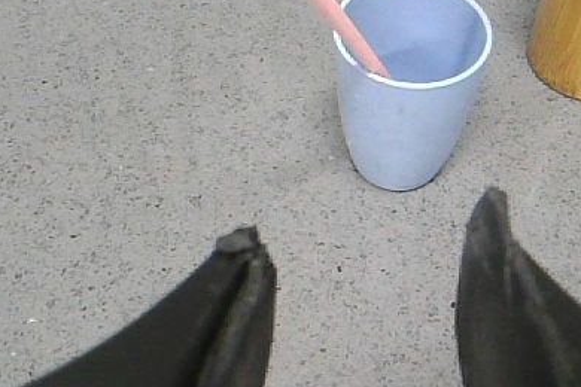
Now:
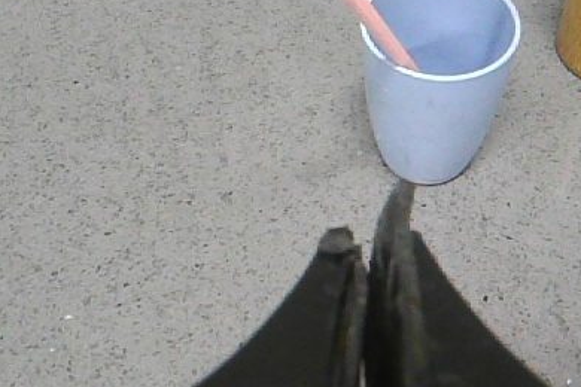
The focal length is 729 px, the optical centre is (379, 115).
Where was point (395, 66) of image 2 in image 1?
[367, 73]
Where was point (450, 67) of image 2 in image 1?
[422, 75]
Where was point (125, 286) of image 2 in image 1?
[91, 290]
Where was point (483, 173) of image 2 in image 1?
[453, 180]
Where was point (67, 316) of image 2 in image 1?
[30, 319]
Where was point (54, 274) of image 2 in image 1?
[18, 277]
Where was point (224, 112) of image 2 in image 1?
[195, 115]
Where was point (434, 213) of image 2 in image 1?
[404, 219]
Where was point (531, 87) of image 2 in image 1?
[502, 95]
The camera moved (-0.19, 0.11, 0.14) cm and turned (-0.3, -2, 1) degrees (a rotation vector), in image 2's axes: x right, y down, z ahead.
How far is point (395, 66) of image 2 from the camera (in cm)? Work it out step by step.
Match in image 1: (367, 73)
Lens distortion: small
Corrected for the turn = (367, 73) rotated by (0.3, 2, -1) degrees = (392, 69)
Parallax in x = 392 - 395 = -3 px, too small to triangulate
Estimated depth ≈ 33.4 cm
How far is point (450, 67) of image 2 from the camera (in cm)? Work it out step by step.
Match in image 1: (422, 75)
Lens distortion: small
Corrected for the turn = (422, 75) rotated by (0.3, 2, -1) degrees = (447, 70)
Parallax in x = 447 - 450 = -3 px, too small to triangulate
Estimated depth ≈ 41.8 cm
